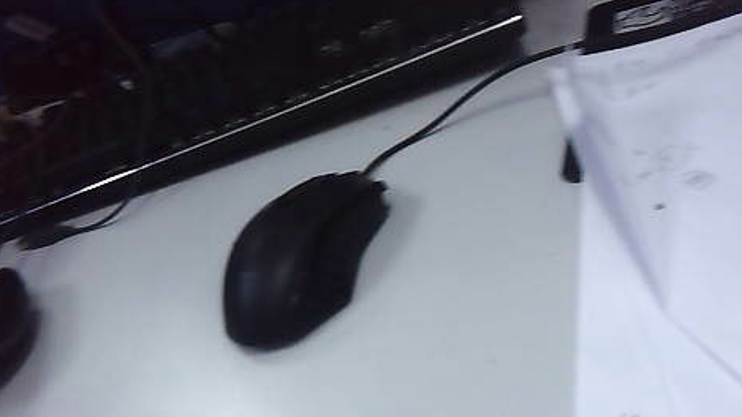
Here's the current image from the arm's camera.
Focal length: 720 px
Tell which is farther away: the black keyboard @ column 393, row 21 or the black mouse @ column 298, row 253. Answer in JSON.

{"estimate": "black keyboard"}

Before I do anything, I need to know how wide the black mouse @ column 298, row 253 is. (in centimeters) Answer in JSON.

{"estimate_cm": 6.2}

